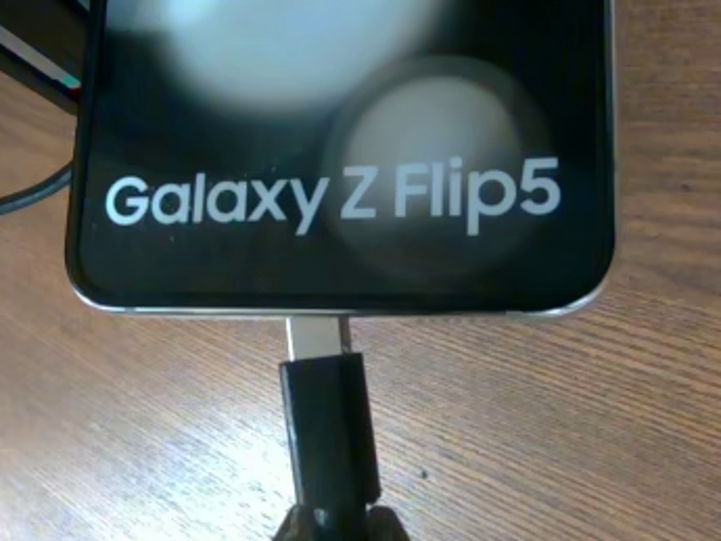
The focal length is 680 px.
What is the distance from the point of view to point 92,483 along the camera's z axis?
320 millimetres

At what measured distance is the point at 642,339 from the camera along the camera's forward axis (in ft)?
0.55

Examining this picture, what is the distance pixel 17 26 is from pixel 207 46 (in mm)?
51

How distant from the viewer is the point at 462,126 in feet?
0.27

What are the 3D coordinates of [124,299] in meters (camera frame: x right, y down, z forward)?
(-0.031, 0.004, 0.090)

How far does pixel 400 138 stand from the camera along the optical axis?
0.276 feet

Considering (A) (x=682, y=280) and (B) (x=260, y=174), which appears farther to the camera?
(A) (x=682, y=280)

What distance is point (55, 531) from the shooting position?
1.116ft

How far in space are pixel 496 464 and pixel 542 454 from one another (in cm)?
1.5

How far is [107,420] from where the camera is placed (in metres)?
0.32

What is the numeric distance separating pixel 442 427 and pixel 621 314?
63 millimetres

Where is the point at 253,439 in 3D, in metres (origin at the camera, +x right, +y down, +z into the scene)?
(-0.040, 0.064, 0.253)

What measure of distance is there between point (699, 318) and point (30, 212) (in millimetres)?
341

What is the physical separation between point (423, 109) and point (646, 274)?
0.11 m

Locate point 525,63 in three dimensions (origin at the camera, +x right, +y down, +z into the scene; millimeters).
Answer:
(20, -25, 82)

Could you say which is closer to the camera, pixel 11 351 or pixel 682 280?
pixel 682 280

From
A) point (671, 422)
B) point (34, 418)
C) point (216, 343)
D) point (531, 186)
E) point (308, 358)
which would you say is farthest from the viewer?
point (34, 418)

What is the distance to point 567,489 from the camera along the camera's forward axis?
178mm

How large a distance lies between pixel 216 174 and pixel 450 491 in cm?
14.3

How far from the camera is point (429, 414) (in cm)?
20.6

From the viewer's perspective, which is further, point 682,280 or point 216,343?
point 216,343

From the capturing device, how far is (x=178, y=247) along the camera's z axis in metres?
0.09

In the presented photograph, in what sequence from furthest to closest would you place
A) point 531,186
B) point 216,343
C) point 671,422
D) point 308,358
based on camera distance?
point 216,343 > point 671,422 > point 308,358 > point 531,186
